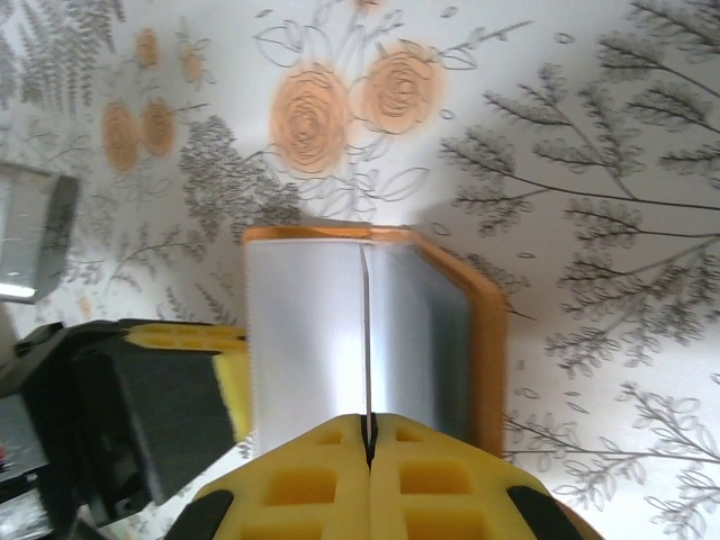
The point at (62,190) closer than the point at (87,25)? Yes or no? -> Yes
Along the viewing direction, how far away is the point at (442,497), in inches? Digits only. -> 2.4
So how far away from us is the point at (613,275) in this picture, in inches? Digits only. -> 4.8
